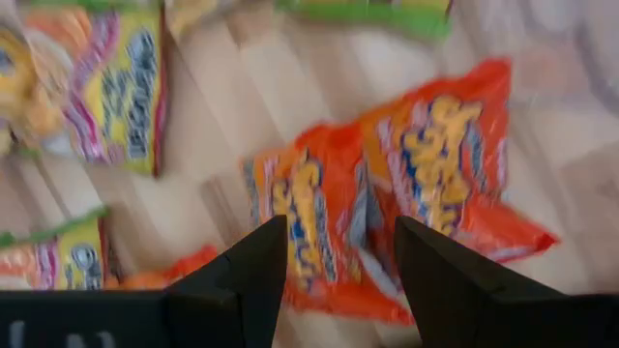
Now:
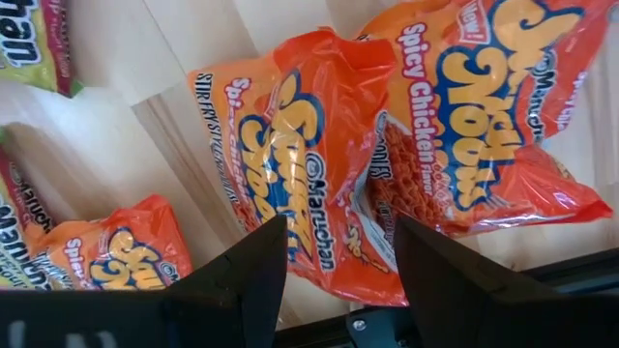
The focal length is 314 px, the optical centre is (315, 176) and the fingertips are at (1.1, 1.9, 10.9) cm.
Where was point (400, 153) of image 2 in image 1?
[387, 202]
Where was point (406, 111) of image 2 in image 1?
[386, 173]
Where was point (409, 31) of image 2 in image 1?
[381, 121]
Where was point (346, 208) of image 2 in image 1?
[343, 233]
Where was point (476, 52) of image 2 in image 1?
[423, 131]
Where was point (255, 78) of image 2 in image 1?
[282, 157]
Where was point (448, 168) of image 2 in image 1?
[420, 210]
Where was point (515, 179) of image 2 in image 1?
[473, 217]
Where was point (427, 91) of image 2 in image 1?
[397, 159]
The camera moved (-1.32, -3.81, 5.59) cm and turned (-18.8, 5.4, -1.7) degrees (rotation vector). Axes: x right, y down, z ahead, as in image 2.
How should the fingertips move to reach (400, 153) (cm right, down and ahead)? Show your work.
Match in image 1: (387, 202)
Lens distortion: small
With the camera's turn undone = (387, 202) rotated by (18.8, -5.4, 1.7) degrees = (358, 99)
Shift in y = 99 − 153 = -54 px
Pixels from centre = 99 − 176 = -77 px
Depth = (focal length × move down − pixels from centre × move ahead) ÷ shift = (314 × (-3.81) − (-77) × 5.59) ÷ (-54) = (-1196.34 − (-430.43)) ÷ (-54) = -765.91 ÷ (-54) = 14.2 cm
Right of the camera = (x − centre x) × depth ÷ focal length = (400 − 315) × 14.2 ÷ 314 = 3.8 cm
Down from the camera = (y − centre y) × depth ÷ focal length = (153 − 176) × 14.2 ÷ 314 = -1.0 cm
From the fingertips = (right, down, depth) − fingertips = (3.8, -1.0, 14.2) − (1.1, 1.9, 10.9) = (2.7, -2.9, 3.3) cm
Would the fingertips close on that exact spot? no
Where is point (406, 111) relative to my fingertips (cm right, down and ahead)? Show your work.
Match in image 1: (386, 173)
Lens distortion: small
With the camera's turn undone = (386, 173) rotated by (18.8, -5.4, 1.7) degrees = (360, 69)
Shift in x = 360 − 406 = -46 px
Pixels from centre = 360 − 315 = 45 px
Depth = (focal length × move right − pixels from centre × move ahead) ÷ shift = (314 × (-1.32) − 45 × 5.59) ÷ (-46) = (-414.48 − 251.55) ÷ (-46) = -666.03 ÷ (-46) = 14.5 cm
Right of the camera = (x − centre x) × depth ÷ focal length = (406 − 315) × 14.5 ÷ 314 = 4.2 cm
Down from the camera = (y − centre y) × depth ÷ focal length = (111 − 176) × 14.5 ÷ 314 = -3.0 cm
From the fingertips = (right, down, depth) − fingertips = (4.2, -3.0, 14.5) − (1.1, 1.9, 10.9) = (3.1, -4.9, 3.6) cm
Would the fingertips close on that exact spot? no
